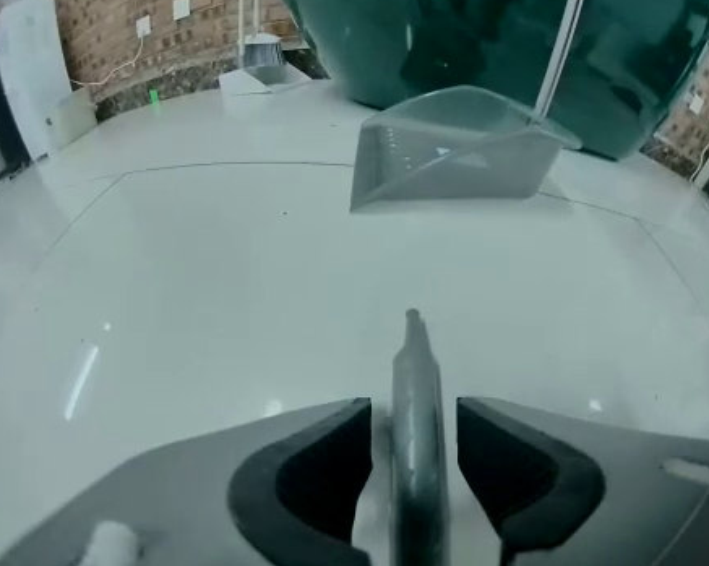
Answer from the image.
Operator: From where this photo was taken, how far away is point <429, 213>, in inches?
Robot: Around 8.3 inches.
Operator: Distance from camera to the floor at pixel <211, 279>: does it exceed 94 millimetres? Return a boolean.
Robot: True
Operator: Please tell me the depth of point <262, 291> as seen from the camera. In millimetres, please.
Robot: 168 millimetres.
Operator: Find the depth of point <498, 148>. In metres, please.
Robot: Maybe 0.186 metres.
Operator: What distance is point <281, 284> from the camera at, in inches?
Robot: Estimated at 6.7 inches.
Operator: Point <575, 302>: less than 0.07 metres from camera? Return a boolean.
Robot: False
